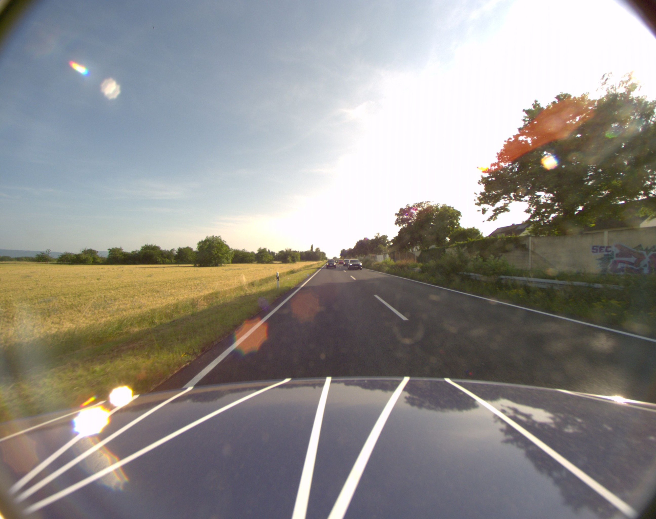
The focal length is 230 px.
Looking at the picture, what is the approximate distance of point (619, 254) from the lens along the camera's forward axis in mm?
15395

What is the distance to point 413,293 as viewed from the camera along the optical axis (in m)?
10.7

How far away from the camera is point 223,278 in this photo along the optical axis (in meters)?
24.4

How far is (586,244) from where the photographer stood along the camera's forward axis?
687 inches

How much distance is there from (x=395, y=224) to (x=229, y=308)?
5645cm

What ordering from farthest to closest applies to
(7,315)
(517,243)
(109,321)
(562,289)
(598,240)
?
(517,243), (598,240), (7,315), (109,321), (562,289)

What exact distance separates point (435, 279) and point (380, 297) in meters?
5.62

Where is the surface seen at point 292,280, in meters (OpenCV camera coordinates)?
(-3.00, 1.53, 19.06)

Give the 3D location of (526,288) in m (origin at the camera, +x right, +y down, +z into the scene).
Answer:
(6.95, 0.94, 8.13)

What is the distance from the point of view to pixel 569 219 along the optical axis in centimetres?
2136

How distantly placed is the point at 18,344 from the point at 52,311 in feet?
17.5

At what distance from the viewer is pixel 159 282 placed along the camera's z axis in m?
20.7

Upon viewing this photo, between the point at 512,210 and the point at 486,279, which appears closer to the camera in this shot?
the point at 486,279

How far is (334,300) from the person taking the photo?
957cm

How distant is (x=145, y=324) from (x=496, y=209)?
31614mm

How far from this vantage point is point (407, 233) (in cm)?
6031

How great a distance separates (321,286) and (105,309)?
33.0ft

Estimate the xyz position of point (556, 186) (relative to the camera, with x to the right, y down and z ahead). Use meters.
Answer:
(21.15, -7.02, 21.40)

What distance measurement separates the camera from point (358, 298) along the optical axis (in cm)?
980

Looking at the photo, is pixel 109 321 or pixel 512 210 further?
pixel 512 210

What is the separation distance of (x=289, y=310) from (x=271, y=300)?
2.22 m

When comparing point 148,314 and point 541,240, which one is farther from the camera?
point 541,240

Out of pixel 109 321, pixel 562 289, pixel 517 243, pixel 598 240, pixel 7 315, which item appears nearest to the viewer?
pixel 562 289
